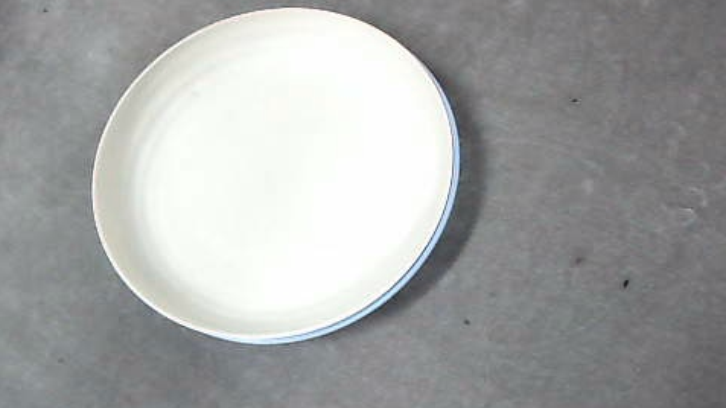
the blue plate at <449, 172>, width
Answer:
approximately 8.3 inches
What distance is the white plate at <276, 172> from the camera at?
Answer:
approximately 16.0 inches
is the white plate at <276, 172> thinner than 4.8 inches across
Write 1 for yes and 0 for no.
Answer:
0
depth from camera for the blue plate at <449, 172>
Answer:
approximately 14.2 inches
